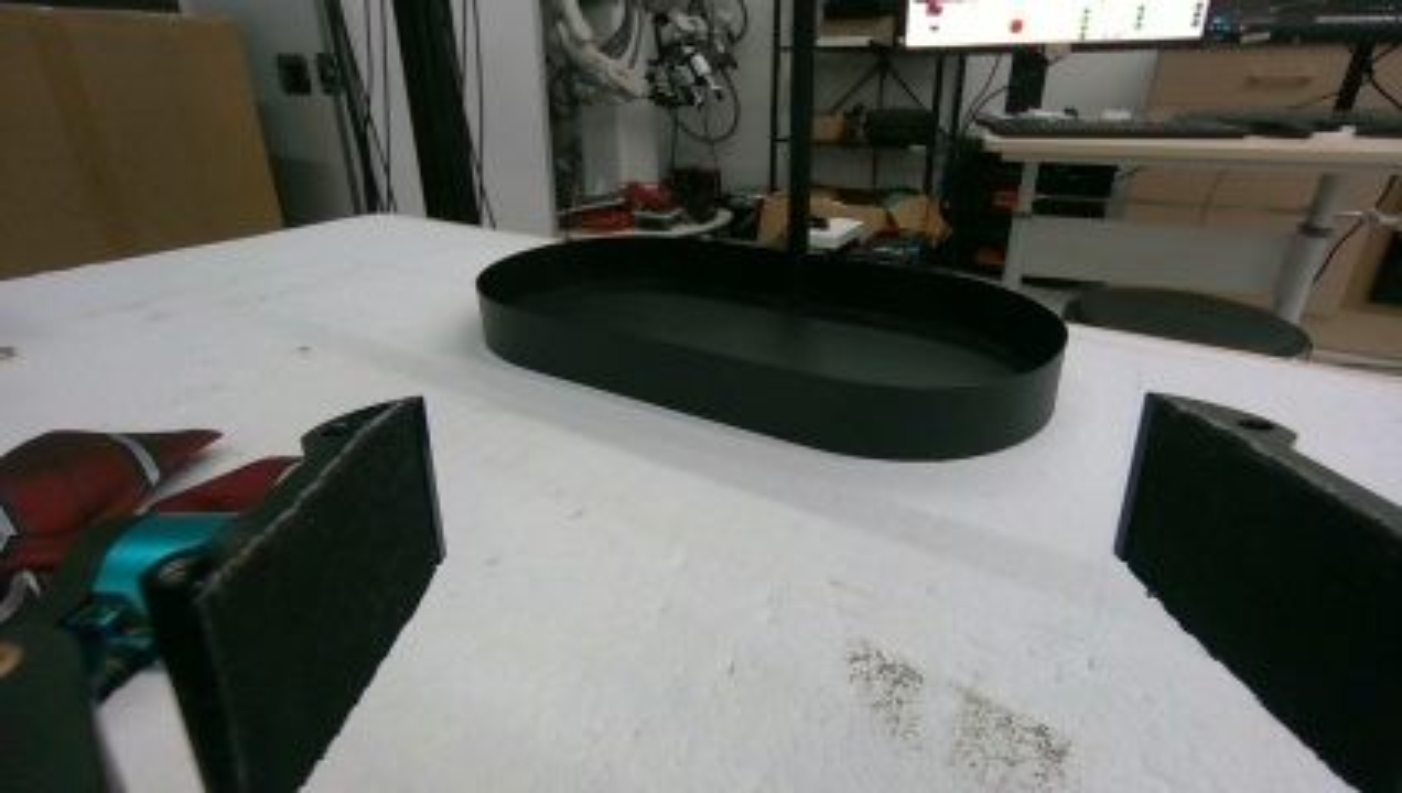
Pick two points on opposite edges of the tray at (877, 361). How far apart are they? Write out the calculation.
True size ~ 25.3 cm
Edge pixels: (481, 305), (1057, 387)
Size in the image = sqrt((1057 - 481)**2 + (387 - 305)**2) = 582 px
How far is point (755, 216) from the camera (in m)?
3.25
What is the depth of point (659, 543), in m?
0.22
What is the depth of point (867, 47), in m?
2.94
